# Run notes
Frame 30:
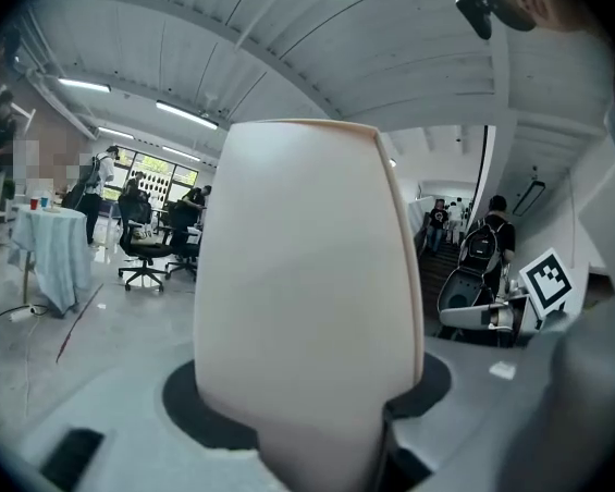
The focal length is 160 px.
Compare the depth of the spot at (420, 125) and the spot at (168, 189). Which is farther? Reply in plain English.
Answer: the spot at (168, 189)
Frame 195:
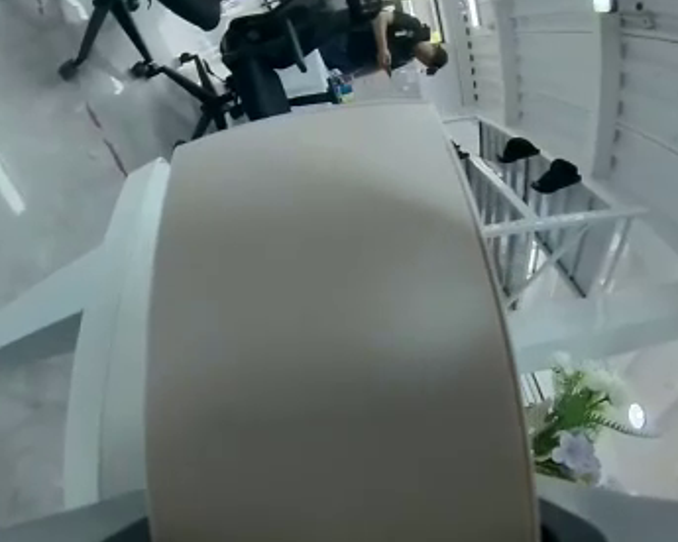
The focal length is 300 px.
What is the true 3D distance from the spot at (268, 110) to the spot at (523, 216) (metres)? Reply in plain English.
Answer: Approximately 1.17 metres.
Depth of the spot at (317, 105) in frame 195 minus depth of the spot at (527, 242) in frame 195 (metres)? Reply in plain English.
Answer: Around 0.42 metres deeper.
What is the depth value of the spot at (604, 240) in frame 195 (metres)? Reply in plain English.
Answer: 1.17 metres, roughly.
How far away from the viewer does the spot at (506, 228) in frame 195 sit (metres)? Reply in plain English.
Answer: It's roughly 1.10 metres from the lens.
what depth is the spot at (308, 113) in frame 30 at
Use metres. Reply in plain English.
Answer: The camera is 2.20 metres from the spot at (308, 113) in frame 30.
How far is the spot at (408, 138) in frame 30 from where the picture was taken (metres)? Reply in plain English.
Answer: The spot at (408, 138) in frame 30 sits about 5.86 metres away.
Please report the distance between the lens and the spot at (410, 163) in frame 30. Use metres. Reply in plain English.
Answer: The depth is 6.75 metres.
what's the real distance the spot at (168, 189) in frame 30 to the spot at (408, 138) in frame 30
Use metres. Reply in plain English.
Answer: I'd say 10.16 metres.
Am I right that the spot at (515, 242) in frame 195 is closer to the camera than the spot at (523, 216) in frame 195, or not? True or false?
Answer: false
